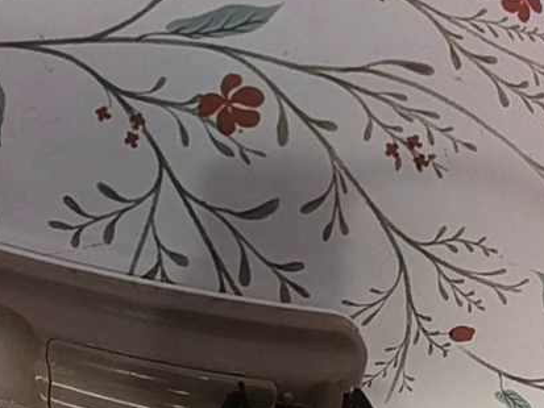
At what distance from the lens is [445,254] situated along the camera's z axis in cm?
11.7

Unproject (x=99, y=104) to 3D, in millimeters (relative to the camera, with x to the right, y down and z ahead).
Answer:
(-45, -25, 109)

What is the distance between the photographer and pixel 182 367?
0.097 m

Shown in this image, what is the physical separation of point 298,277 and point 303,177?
0.087 feet

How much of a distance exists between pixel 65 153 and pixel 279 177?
5.8 centimetres

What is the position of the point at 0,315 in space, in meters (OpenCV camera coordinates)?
(-0.067, 0.028, 0.095)

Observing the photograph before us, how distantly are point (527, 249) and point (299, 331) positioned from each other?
0.238ft

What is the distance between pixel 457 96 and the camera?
0.362 feet

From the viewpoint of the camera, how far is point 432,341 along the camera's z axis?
122 millimetres

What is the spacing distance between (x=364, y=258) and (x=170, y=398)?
0.061m

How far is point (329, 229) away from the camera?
0.115 m

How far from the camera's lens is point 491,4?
10.6 centimetres

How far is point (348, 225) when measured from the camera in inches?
4.54

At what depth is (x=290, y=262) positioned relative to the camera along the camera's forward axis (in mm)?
117

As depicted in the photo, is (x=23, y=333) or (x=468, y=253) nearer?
(x=23, y=333)

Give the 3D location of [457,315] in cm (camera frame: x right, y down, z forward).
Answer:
(5.3, 3.3, 12.0)

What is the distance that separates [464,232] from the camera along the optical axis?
11.6 centimetres

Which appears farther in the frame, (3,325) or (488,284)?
(488,284)

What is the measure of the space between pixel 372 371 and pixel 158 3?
0.117 meters
